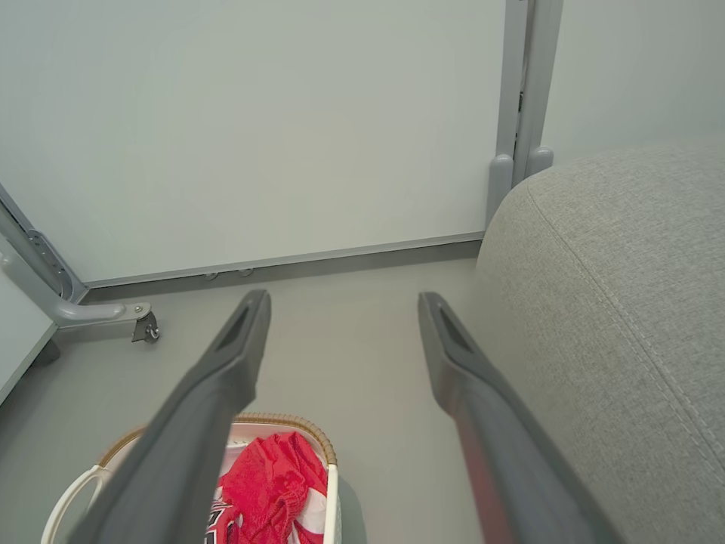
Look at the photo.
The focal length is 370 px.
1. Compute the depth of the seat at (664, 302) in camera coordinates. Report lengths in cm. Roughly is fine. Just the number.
25
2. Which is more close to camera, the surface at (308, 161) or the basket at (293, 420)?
basket at (293, 420)
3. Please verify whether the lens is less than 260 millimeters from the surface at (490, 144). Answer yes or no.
no
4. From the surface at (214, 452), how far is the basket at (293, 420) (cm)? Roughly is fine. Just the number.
38
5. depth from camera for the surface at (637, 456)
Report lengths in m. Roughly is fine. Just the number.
0.22
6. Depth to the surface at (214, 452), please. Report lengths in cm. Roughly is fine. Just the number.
7
